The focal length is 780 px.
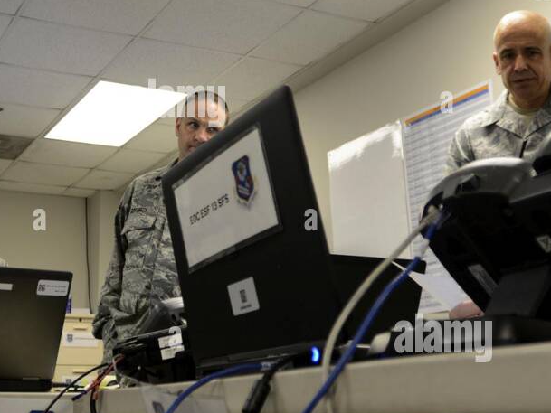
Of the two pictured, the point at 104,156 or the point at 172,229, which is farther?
the point at 104,156

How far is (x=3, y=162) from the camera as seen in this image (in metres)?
5.74

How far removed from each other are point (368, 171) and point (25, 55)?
6.26ft

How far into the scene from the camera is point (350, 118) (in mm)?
4304

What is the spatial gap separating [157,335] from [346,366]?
0.60 meters

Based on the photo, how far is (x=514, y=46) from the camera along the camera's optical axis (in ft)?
8.38

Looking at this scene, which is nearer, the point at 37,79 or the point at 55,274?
the point at 55,274

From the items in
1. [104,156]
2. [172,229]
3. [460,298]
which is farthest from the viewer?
[104,156]

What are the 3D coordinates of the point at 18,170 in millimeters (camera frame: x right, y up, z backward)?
(-2041, 282, -5980)

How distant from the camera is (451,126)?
362 cm

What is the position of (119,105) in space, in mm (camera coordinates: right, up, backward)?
(-959, 624, -4686)

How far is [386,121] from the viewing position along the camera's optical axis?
4044 millimetres

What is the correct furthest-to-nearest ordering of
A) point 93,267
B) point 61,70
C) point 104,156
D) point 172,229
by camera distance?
1. point 93,267
2. point 104,156
3. point 61,70
4. point 172,229

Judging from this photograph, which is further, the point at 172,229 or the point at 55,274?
the point at 55,274

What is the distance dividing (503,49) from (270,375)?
214 cm

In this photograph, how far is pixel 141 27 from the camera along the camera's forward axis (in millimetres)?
3719

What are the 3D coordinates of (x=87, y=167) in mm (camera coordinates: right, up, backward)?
(-1476, 302, -5965)

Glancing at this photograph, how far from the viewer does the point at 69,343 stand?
4422 millimetres

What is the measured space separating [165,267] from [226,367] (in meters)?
1.67

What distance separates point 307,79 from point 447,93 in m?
1.10

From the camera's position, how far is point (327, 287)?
74 cm

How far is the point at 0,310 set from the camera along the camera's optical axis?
1.28 m

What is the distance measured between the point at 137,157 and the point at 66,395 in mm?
4705
